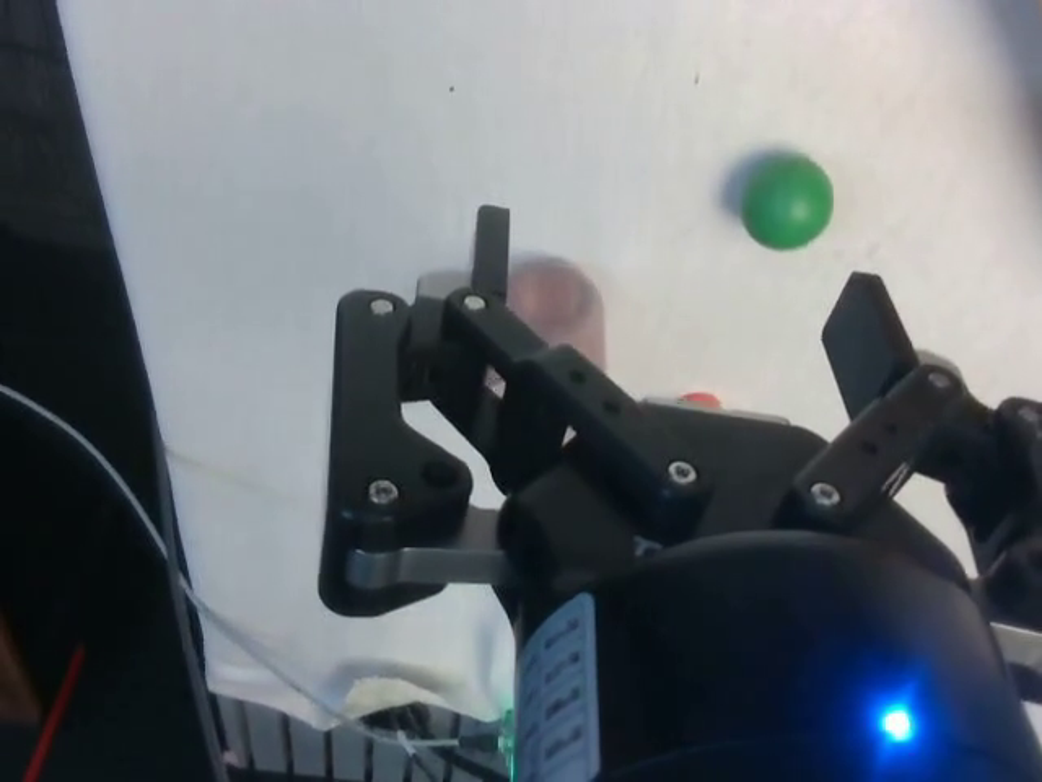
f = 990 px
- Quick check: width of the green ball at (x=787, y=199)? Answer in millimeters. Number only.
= 41
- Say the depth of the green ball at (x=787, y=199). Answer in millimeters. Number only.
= 458
